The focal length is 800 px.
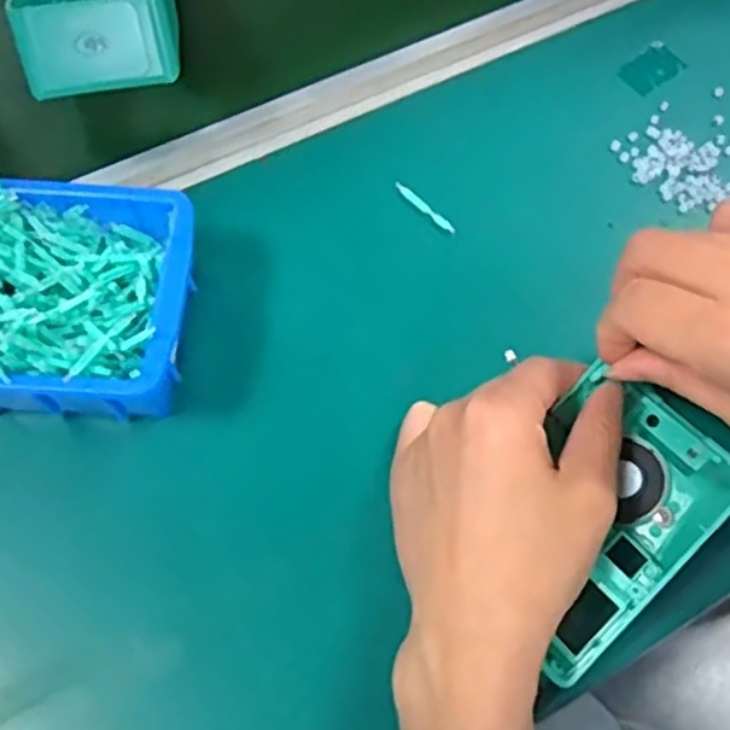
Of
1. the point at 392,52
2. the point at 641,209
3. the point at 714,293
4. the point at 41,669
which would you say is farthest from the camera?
the point at 392,52

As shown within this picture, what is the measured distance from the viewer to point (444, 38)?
459 millimetres

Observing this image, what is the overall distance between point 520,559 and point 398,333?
135 mm

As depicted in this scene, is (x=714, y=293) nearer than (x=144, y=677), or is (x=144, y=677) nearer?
(x=714, y=293)

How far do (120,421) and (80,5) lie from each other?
0.704 feet

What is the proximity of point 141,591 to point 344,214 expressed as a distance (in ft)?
0.66

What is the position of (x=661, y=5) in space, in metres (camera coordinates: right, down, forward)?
(0.183, -0.222, 0.471)

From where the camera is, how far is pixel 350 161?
1.387 feet

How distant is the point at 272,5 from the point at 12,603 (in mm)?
358

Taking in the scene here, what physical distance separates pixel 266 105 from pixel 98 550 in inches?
9.76

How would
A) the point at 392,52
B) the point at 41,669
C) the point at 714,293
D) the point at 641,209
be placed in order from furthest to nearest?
the point at 392,52 > the point at 641,209 > the point at 41,669 > the point at 714,293

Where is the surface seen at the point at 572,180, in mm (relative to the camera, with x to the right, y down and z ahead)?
(112, -99, 420)

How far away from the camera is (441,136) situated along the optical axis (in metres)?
0.43

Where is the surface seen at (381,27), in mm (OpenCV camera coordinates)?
(10, -203, 469)

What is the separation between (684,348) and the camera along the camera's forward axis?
27.3 cm

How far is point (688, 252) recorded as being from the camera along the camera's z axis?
0.939 feet

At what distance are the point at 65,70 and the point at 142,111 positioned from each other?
4.6 centimetres

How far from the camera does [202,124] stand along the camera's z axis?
447mm

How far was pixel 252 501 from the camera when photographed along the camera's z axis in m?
0.37

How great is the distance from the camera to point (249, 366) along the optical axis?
1.264ft

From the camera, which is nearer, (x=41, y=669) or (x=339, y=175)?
(x=41, y=669)

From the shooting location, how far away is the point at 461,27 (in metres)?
0.46

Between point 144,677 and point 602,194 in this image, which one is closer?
point 144,677
